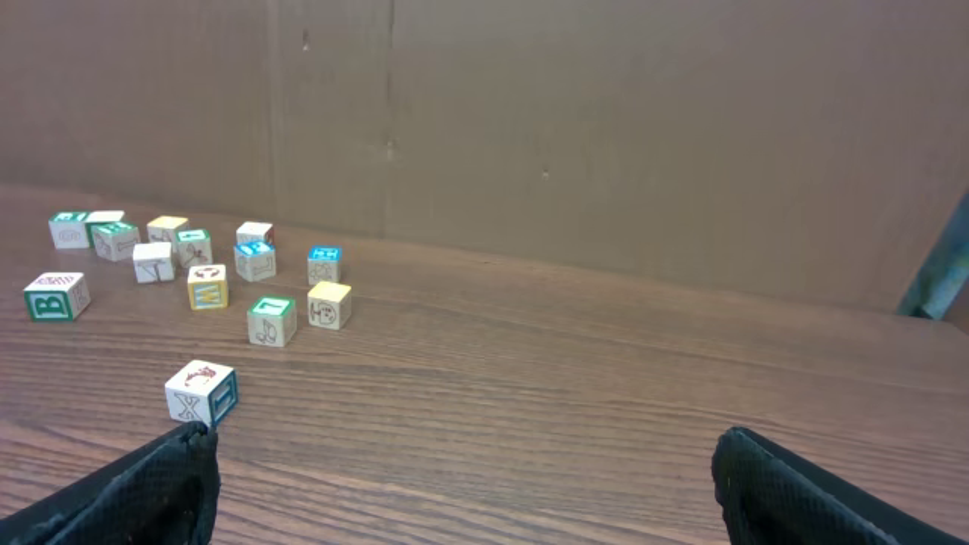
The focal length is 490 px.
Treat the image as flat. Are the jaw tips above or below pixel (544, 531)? Above.
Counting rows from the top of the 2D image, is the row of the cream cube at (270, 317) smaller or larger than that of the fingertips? Smaller.
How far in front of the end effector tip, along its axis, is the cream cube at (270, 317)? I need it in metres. 0.276 metres.
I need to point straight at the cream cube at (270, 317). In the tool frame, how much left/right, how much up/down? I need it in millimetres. Left 174 millimetres, down 130 millimetres.
